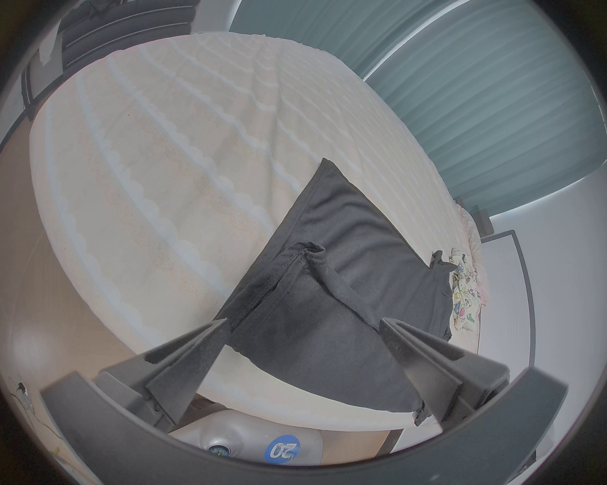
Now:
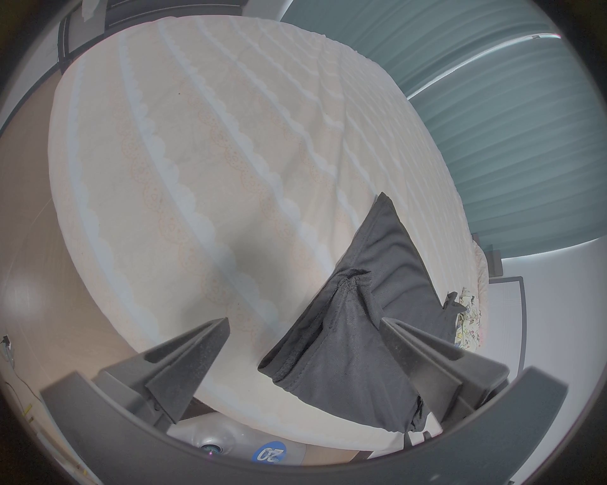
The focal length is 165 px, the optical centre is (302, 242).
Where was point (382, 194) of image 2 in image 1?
[324, 160]
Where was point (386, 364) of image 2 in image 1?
[364, 326]
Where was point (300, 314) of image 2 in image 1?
[244, 273]
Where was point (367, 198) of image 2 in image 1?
[309, 166]
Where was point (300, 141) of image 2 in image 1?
[232, 128]
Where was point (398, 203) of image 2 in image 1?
[348, 168]
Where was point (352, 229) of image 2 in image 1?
[292, 193]
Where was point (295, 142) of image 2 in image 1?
[227, 130]
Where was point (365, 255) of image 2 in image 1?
[310, 215]
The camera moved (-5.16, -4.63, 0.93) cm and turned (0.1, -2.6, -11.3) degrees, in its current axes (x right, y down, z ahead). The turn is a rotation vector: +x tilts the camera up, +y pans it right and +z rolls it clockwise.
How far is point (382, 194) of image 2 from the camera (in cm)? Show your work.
In image 1: (324, 160)
Lens distortion: too large to triangulate
Depth by eye: about 23.2 cm
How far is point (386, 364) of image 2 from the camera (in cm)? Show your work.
In image 1: (364, 326)
Lens distortion: too large to triangulate
Depth by eye: about 18.6 cm
